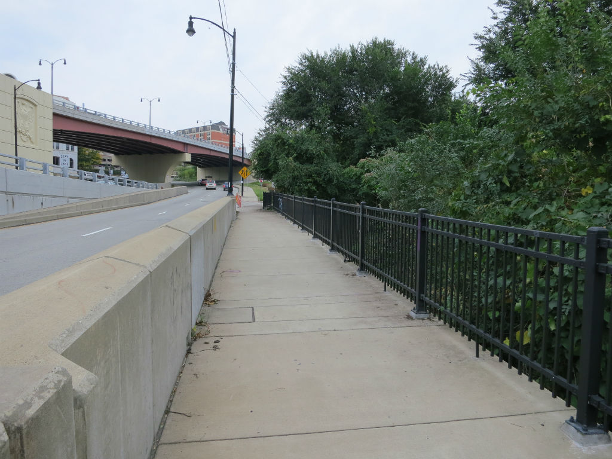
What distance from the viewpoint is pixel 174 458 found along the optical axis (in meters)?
2.71

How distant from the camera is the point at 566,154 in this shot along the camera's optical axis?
17.2 ft

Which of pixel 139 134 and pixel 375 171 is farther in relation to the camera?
pixel 139 134

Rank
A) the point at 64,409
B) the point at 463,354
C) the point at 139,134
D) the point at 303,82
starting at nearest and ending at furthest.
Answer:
1. the point at 64,409
2. the point at 463,354
3. the point at 303,82
4. the point at 139,134

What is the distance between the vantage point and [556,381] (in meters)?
3.17

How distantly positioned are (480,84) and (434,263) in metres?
4.13

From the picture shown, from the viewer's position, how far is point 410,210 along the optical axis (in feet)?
39.2

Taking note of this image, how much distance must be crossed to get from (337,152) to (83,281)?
3615 centimetres

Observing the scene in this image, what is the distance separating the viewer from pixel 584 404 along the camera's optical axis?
2842mm

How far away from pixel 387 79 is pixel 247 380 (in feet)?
119

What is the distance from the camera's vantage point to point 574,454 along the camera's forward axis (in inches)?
107

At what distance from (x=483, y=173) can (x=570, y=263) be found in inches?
112

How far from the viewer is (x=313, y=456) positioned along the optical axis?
108 inches

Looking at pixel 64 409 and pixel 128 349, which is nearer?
pixel 64 409

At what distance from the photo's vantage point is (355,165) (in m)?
36.3

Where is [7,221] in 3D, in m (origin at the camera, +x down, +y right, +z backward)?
(-0.27, -10.14, -15.56)

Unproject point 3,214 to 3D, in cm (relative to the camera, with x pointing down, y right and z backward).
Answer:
(-58, -1194, -1806)

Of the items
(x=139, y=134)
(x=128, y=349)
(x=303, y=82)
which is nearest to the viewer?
(x=128, y=349)

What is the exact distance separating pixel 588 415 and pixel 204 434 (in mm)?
2438

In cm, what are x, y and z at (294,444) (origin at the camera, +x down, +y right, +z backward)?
(135, -7, -289)

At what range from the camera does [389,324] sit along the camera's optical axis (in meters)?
5.32

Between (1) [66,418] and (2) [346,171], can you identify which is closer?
(1) [66,418]

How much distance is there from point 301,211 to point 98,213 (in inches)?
528
